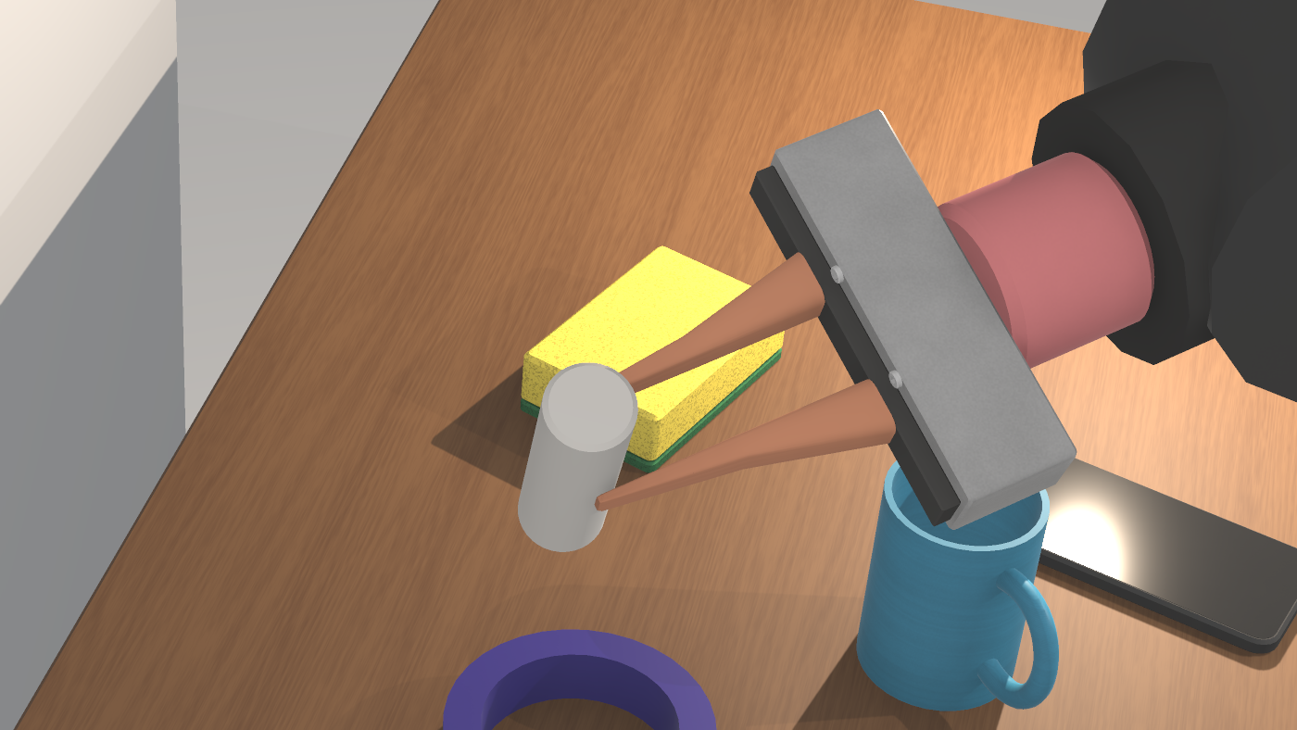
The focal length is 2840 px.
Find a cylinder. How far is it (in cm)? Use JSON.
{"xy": [575, 455], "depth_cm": 72.0}
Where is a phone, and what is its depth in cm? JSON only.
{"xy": [1171, 558], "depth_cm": 121.1}
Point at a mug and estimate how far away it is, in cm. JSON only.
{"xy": [956, 605], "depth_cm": 110.3}
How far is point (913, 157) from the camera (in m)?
1.457
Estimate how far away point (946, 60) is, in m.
1.535
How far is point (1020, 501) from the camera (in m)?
1.134
